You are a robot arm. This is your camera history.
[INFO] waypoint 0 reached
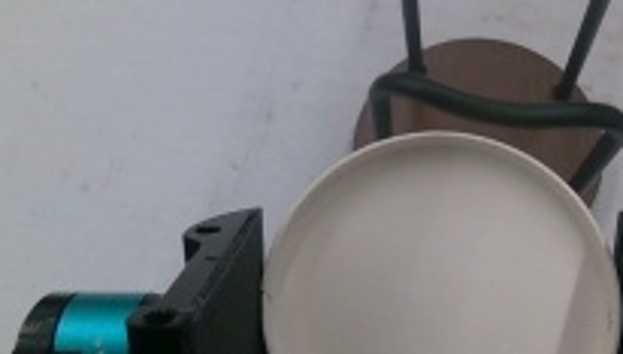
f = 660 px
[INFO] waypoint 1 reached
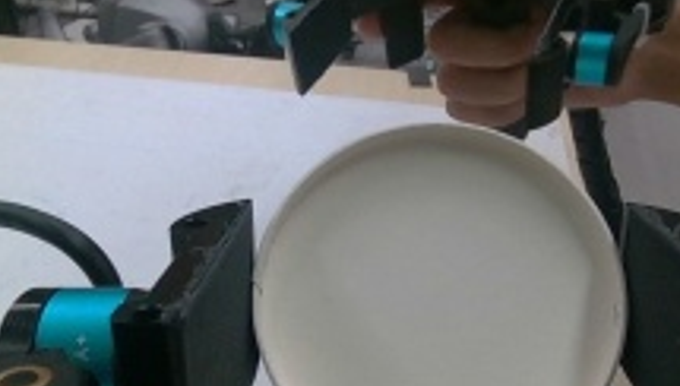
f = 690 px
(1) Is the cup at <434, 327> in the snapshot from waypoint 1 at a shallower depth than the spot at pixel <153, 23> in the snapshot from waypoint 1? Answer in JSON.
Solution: {"estimate": true}
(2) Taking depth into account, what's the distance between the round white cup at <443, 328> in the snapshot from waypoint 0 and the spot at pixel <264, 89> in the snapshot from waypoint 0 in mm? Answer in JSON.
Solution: {"estimate_mm": 236}
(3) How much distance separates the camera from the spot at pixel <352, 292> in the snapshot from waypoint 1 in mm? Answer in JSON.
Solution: {"estimate_mm": 98}
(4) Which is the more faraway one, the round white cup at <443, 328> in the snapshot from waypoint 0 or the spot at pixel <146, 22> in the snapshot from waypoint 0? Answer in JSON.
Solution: {"estimate": "spot at pixel <146, 22> in the snapshot from waypoint 0"}
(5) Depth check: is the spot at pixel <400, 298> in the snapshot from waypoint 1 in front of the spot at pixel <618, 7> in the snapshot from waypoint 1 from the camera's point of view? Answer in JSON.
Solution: {"estimate": true}
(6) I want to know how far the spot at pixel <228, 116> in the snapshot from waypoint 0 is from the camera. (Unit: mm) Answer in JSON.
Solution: {"estimate_mm": 318}
